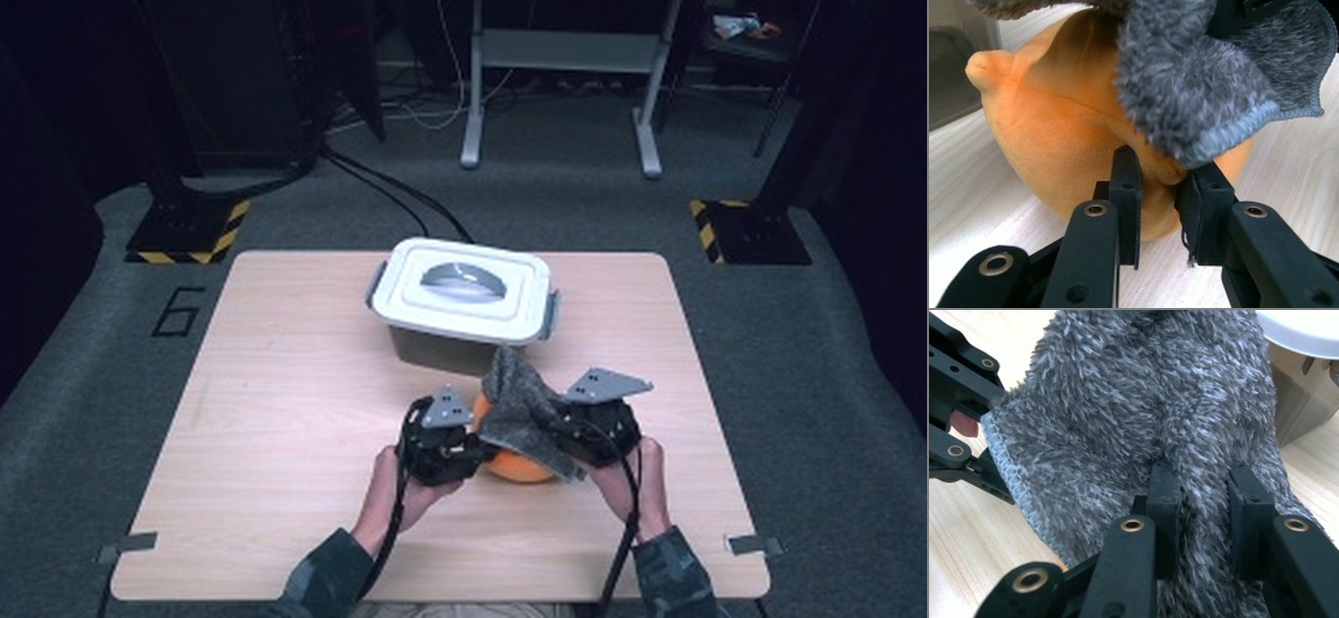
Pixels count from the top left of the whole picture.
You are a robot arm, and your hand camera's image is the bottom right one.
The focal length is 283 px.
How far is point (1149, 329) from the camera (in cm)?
9.4
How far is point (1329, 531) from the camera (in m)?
0.224
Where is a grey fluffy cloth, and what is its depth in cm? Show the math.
Location: (1159, 404)
Edge pixels: (995, 462), (1281, 462)
Apparent size = 1281 - 995 = 286 px
Physical size ≈ 10.1 cm
Distance = focal length × physical size / apparent size = 283 × 10.1 / 286 = 10.0 cm
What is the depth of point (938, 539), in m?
0.208
